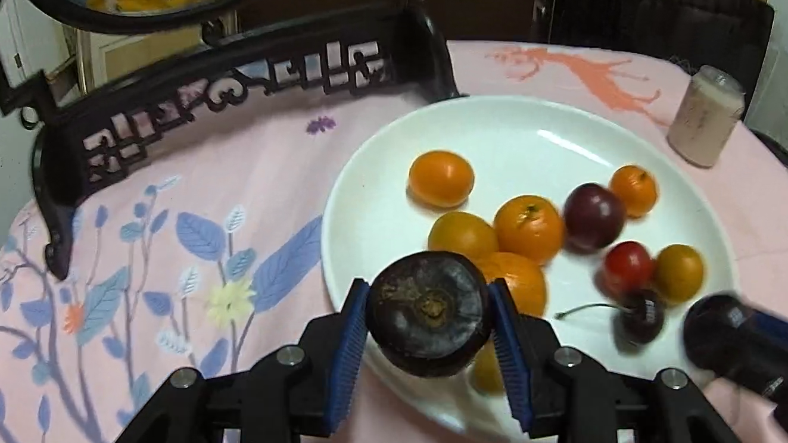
### Looking at this photo, is the white plate located at (521, 144) or the dark wrinkled round fruit located at (428, 303) farther from where the picture was taken? Tell me briefly.
I think the white plate.

### Tell me the width of the dark wrinkled round fruit located at (428, 303) in the real world. I need it in cm. No need to be exact. Tell me briefly.
4 cm

### Distance between the white plate located at (521, 144) and the dark wrinkled round fruit located at (428, 303) please
I need it in cm. No need to be exact. Tell me briefly.
roughly 20 cm

